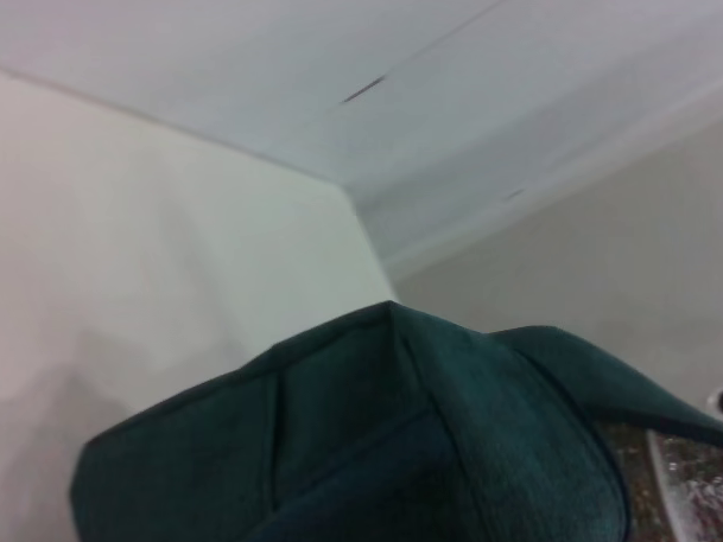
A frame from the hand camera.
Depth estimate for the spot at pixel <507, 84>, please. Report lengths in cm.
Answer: approx. 79.1 cm
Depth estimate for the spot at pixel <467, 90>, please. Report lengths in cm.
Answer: approx. 75.9 cm
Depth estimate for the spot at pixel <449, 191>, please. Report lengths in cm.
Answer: approx. 111.9 cm
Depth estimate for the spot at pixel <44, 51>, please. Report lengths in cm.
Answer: approx. 43.0 cm
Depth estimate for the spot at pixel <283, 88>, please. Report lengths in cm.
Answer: approx. 59.4 cm
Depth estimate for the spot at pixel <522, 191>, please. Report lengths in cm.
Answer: approx. 132.2 cm
